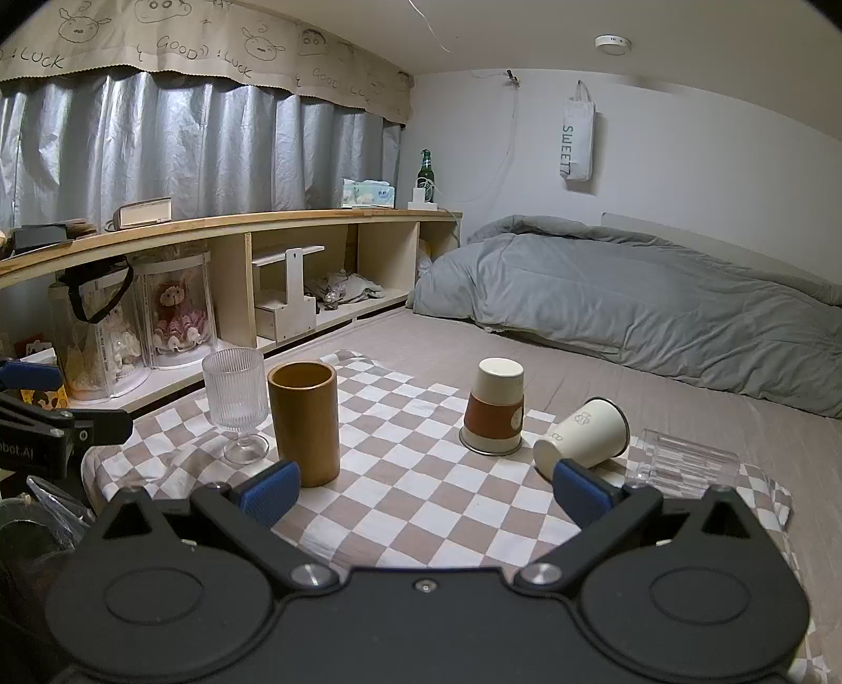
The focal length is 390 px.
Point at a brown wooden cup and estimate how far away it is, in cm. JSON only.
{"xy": [308, 409], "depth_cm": 36.2}
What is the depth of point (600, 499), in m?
0.093
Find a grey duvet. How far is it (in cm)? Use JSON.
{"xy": [644, 302], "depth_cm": 100.0}
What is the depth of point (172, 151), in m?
0.716
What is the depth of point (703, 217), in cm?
109.2
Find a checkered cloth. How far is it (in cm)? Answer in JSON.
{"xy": [410, 500], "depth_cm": 39.3}
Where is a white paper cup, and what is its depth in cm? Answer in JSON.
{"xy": [592, 435], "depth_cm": 42.0}
